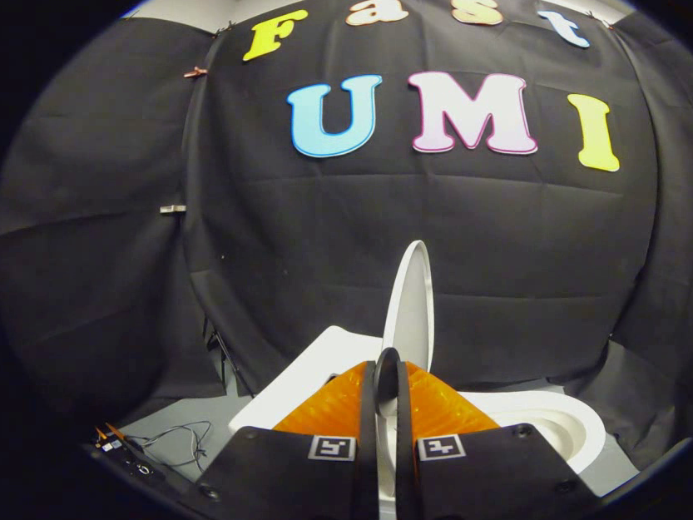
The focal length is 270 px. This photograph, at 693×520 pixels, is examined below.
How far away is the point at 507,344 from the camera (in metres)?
0.740

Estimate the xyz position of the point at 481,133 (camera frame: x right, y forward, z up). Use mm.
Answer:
(357, 608, 405)

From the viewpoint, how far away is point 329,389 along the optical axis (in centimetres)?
11.1

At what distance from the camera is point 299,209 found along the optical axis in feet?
2.750

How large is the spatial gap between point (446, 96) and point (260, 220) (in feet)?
2.421

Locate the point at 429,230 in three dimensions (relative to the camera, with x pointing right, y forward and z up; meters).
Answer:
(0.229, 0.725, 0.093)

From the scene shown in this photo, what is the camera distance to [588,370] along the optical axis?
2.345 ft

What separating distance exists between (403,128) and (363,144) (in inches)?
4.91

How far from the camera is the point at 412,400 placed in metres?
0.097

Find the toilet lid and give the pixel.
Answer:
(411, 304)

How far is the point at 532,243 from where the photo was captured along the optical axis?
63.3 centimetres

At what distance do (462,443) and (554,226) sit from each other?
78.5 centimetres

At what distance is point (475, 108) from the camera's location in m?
0.594

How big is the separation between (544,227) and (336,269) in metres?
0.641

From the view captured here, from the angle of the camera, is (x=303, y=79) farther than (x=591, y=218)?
Yes

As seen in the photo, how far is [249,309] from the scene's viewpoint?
1028 millimetres

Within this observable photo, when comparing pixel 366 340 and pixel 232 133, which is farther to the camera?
pixel 232 133

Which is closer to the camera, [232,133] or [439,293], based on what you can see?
[439,293]

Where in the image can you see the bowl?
(565, 428)

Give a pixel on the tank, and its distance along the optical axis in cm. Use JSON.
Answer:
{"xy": [315, 362], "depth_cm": 43.0}
